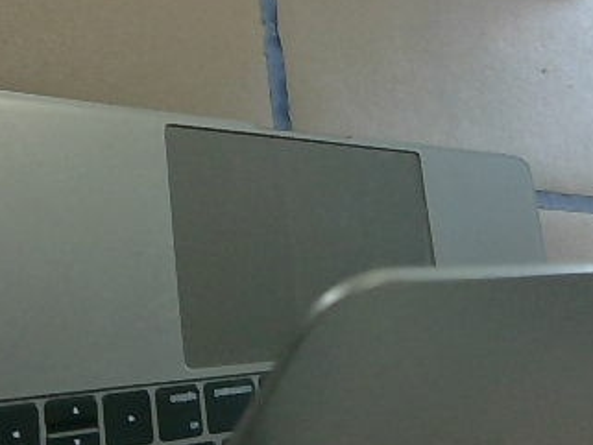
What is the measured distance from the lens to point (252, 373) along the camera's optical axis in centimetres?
30.2

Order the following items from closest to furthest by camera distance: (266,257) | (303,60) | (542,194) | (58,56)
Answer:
(58,56), (266,257), (303,60), (542,194)

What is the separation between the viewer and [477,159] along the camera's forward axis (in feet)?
1.37

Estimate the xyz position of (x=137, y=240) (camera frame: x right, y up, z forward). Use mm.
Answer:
(-52, -6, 282)

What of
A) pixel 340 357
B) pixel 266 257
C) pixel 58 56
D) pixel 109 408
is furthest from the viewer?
pixel 266 257

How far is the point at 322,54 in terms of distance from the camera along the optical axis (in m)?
0.37

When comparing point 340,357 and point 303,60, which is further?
point 303,60

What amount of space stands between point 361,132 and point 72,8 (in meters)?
0.14

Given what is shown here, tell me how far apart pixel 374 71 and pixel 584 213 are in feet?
0.55

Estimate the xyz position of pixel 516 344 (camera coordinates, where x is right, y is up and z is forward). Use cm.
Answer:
(4.1, -2.3, 16.6)

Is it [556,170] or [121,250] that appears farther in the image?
[556,170]

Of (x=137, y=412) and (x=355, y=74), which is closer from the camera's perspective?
(x=137, y=412)

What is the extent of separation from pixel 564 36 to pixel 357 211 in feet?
0.77

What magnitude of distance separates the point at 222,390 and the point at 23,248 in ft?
0.28

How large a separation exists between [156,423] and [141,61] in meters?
0.13

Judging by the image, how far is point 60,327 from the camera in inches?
10.13

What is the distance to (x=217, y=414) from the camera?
289 millimetres

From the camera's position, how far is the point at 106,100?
294 millimetres

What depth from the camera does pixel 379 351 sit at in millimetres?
145

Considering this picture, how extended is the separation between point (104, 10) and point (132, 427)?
144mm

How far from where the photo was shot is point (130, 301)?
0.904 ft

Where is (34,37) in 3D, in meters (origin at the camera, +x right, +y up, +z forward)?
(-0.087, 0.061, 0.280)

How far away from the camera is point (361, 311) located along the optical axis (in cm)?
13.6
